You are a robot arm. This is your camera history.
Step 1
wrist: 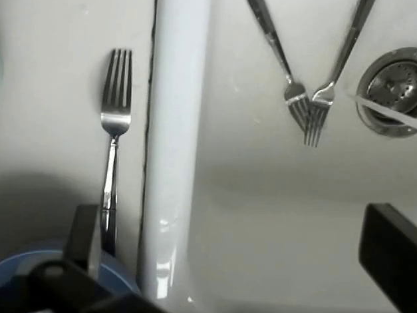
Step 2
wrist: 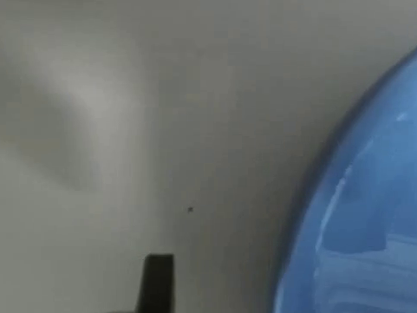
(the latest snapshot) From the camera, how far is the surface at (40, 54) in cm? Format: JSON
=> {"result_cm": 19.7}
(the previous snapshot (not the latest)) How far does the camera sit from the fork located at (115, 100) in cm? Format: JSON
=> {"result_cm": 41.7}
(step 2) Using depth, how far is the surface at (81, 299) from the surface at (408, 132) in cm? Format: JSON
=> {"result_cm": 11.8}
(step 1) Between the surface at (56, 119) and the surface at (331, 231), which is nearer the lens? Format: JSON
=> {"result": "surface at (56, 119)"}
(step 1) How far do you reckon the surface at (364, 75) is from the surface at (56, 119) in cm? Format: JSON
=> {"result_cm": 39.4}
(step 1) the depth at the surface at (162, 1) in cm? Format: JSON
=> {"result_cm": 40.5}
